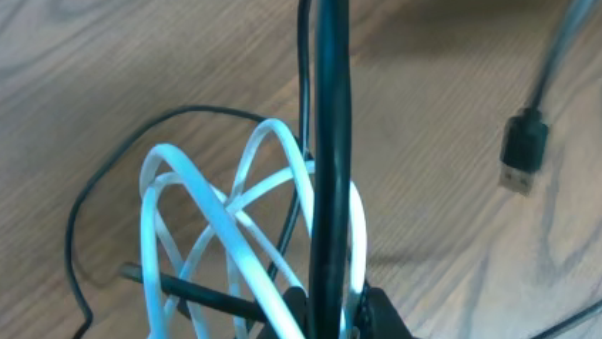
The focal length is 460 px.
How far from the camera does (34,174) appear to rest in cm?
39.0

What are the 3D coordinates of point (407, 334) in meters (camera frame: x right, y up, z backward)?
(0.017, -0.025, -0.071)

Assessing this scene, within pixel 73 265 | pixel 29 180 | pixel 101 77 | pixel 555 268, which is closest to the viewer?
pixel 555 268

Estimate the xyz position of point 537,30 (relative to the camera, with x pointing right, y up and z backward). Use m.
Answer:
(0.216, 0.127, -0.399)

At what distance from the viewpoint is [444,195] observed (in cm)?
35.6

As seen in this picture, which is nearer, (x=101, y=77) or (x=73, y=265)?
(x=73, y=265)

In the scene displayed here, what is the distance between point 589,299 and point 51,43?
19.48 inches

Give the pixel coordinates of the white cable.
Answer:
[198,201]

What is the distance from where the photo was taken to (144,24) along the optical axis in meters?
0.430

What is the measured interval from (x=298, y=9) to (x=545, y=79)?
0.751 feet

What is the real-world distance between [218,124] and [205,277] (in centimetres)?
12.3

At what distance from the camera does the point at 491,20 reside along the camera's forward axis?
1.330 feet

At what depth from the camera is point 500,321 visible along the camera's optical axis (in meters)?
0.324

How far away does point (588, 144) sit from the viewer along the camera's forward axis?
36.0cm

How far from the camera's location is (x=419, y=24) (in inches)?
16.10

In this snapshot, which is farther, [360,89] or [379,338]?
[360,89]

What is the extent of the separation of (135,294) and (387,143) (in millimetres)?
223

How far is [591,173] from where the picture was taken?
0.353m
